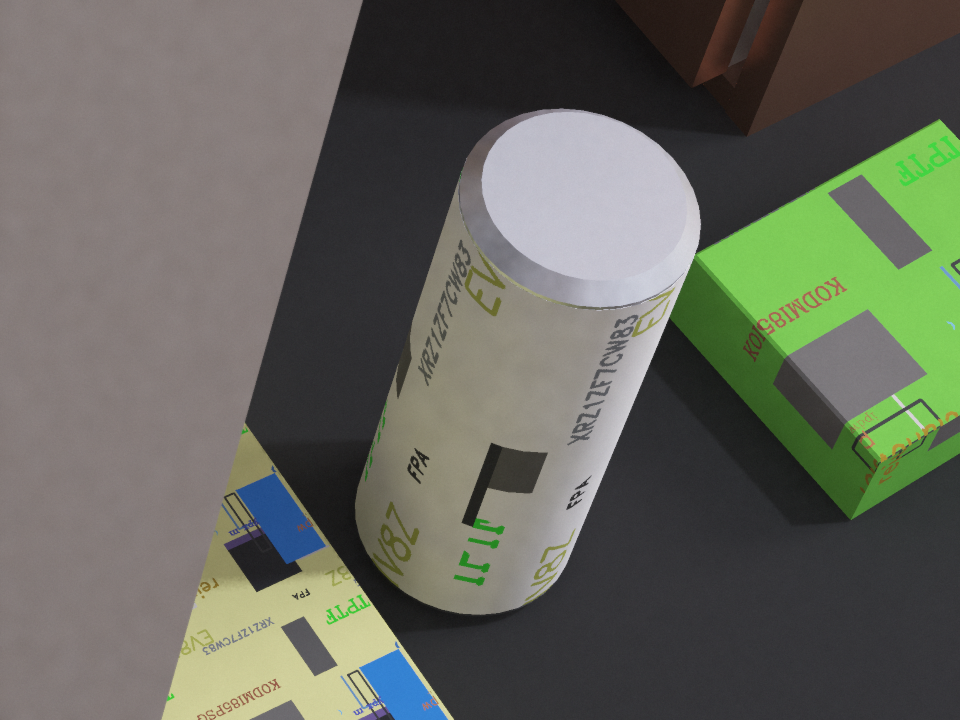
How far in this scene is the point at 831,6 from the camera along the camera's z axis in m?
1.025

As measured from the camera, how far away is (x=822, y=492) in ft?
3.263

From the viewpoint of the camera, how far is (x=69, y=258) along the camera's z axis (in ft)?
1.438

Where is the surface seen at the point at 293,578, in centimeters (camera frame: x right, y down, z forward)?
(-4.2, 5.0, 91.3)

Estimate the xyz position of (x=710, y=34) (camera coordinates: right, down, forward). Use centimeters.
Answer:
(5.9, -8.3, 102.9)

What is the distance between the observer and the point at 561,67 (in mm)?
1056

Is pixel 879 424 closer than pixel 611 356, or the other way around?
pixel 611 356

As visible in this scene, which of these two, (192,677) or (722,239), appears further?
(722,239)

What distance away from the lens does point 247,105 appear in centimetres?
43.2

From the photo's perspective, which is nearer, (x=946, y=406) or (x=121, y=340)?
(x=121, y=340)

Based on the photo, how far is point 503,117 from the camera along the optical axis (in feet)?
3.421

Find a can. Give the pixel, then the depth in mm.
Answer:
[524,358], 864 mm

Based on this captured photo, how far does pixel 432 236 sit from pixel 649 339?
0.154m

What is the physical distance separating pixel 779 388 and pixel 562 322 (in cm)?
15.0

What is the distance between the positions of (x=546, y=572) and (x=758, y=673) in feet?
0.193

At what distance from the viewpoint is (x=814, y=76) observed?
105.3cm

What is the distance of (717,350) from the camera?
1004 mm

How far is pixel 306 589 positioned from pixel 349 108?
0.554 ft
